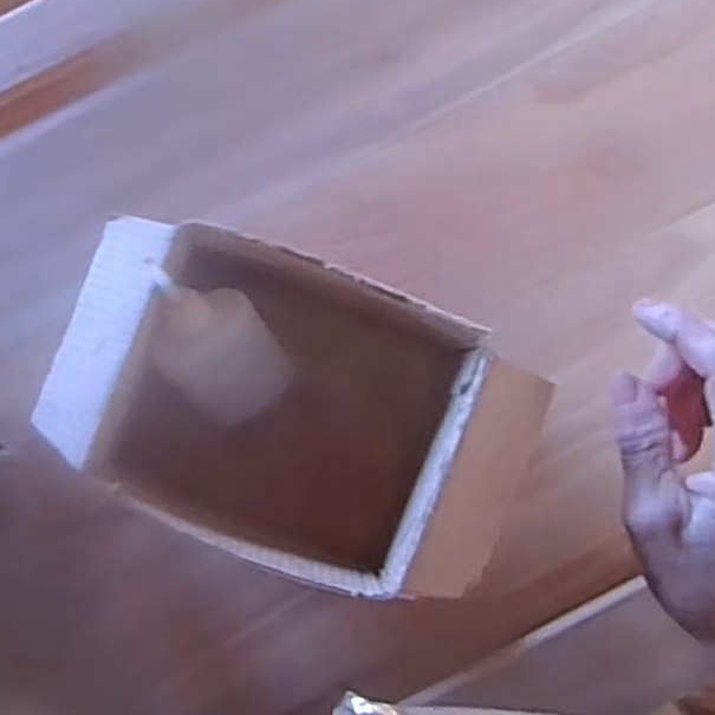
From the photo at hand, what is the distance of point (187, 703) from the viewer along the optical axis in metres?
0.41

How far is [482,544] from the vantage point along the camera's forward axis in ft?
1.18

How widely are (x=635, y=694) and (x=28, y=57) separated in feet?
1.42

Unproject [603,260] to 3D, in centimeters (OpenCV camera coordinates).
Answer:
(12.0, -4.8, 46.0)

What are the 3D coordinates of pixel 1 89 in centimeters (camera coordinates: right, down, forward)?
(-17.9, -13.4, 44.3)

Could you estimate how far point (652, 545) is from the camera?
37.2 centimetres

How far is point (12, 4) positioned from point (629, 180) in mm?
320

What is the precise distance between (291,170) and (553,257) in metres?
0.14

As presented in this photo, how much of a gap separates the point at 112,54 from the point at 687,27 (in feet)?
0.94

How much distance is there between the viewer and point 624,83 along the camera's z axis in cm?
46.3

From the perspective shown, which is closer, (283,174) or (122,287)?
(122,287)

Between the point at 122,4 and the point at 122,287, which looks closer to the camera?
the point at 122,287

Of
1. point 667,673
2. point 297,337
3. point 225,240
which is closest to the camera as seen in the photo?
point 225,240

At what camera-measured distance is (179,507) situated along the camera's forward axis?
15.78 inches

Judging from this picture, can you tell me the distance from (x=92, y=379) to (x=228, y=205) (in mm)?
137

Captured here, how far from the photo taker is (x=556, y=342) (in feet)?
1.50

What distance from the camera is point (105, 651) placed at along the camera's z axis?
1.322 ft

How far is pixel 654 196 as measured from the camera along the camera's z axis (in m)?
0.46

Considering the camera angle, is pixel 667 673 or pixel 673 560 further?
pixel 667 673

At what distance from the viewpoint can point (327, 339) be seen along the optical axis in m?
0.41

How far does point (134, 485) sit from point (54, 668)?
8.8cm

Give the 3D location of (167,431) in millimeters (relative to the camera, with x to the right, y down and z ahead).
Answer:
(-84, 33, 392)

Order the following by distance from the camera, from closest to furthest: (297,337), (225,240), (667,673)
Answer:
(225,240) < (297,337) < (667,673)
